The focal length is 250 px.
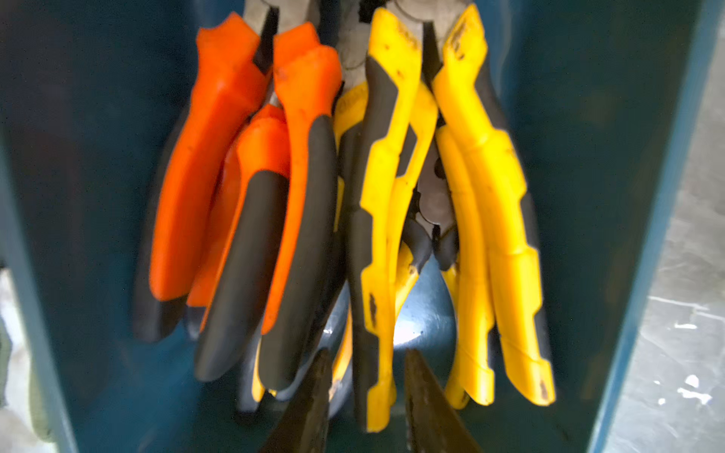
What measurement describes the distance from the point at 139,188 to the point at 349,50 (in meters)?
0.084

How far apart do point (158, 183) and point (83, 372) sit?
0.055 m

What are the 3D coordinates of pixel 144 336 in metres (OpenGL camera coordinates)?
(-0.073, -0.037, -0.084)

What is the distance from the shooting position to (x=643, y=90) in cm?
6.6

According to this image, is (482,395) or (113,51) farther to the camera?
(482,395)

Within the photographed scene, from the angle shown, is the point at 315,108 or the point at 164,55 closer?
the point at 315,108

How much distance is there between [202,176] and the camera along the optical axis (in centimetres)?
8.2

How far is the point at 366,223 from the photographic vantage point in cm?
7.6

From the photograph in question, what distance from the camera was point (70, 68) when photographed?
6.6 centimetres

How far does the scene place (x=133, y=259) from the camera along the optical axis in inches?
3.32

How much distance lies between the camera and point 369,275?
0.078 meters

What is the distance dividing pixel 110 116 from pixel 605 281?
0.155 metres

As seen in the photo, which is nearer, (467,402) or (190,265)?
(190,265)

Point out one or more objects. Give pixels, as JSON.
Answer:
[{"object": "storage box", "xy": [589, 156]}]

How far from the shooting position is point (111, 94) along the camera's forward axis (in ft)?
0.249

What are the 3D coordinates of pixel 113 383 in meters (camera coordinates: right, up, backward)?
(-0.080, -0.049, -0.081)

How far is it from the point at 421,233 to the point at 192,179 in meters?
0.086

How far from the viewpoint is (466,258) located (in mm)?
98
